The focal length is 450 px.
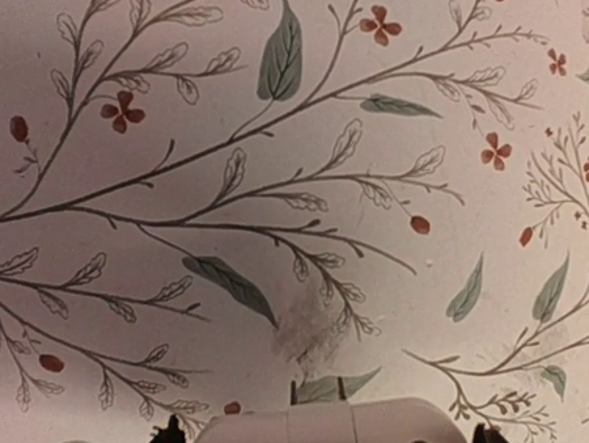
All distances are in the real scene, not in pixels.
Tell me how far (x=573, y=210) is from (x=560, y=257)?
21 mm

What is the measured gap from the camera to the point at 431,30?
0.467ft

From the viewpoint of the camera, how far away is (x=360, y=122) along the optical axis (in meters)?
0.14

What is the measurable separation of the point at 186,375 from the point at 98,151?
0.239ft

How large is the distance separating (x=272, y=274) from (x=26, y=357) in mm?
84

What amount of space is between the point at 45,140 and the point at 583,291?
8.52 inches

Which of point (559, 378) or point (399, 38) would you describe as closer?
point (399, 38)

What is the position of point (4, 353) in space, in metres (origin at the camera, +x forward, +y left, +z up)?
(0.118, 0.093, -0.041)

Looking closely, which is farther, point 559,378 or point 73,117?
point 559,378

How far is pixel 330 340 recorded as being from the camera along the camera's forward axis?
0.14 m

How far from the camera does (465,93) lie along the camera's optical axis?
147 millimetres

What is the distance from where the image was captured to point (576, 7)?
0.16 meters

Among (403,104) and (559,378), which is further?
(559,378)

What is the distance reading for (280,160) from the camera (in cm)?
13.4

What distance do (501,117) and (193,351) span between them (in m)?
0.14

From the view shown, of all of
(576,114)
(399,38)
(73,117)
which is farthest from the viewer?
(576,114)

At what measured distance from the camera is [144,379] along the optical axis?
12.9 cm

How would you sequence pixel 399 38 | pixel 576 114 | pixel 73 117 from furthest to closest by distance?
pixel 576 114 → pixel 399 38 → pixel 73 117

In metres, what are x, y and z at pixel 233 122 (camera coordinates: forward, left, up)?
(0.130, 0.018, 0.029)

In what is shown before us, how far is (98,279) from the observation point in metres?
0.12

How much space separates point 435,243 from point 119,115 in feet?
0.36

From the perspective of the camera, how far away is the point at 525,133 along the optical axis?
15.5 cm

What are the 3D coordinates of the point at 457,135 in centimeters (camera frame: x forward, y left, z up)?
(14.8, -5.7, 3.0)
